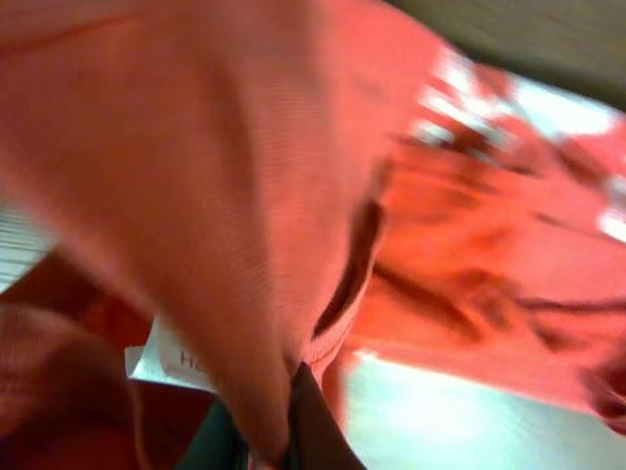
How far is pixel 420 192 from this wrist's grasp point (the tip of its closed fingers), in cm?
12.8

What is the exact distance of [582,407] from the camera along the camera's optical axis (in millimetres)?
282

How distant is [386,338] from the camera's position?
0.23 m

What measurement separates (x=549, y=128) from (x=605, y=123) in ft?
0.09

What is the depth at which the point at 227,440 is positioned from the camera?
0.06 meters

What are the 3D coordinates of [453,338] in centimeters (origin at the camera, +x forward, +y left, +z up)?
(23.7, -7.5, -5.6)

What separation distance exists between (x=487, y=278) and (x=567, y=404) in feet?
0.40

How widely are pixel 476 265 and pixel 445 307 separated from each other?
2.7cm

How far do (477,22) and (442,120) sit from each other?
3.9 centimetres

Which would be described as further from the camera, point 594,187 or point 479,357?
point 479,357

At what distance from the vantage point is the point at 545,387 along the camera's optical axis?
269 millimetres

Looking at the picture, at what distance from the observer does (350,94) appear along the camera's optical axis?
17.5 centimetres

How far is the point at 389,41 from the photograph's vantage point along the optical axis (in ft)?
0.56

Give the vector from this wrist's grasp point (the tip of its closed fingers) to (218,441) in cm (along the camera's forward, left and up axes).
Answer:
(-3.4, 0.4, 0.4)

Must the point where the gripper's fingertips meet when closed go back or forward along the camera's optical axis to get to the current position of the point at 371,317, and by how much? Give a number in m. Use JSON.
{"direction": "forward", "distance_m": 0.126}

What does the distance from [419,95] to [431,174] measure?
0.114ft

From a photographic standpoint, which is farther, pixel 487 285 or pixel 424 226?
pixel 487 285

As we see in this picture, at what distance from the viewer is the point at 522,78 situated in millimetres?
187

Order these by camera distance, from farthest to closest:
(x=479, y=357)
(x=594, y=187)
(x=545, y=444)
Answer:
(x=545, y=444) > (x=479, y=357) > (x=594, y=187)

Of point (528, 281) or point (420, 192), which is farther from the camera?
point (528, 281)

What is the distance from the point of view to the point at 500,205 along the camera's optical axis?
0.677 ft

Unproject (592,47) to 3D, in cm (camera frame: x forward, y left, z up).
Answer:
(18.8, -11.7, 7.9)

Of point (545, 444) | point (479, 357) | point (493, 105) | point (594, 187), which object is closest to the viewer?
point (493, 105)

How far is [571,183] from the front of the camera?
21.0 cm

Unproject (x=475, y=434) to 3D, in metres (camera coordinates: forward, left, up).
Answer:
(0.284, -0.105, -0.129)

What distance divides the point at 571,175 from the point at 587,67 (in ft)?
0.15

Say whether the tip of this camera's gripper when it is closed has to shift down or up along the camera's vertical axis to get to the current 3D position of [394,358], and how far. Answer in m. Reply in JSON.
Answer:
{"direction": "down", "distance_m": 0.035}
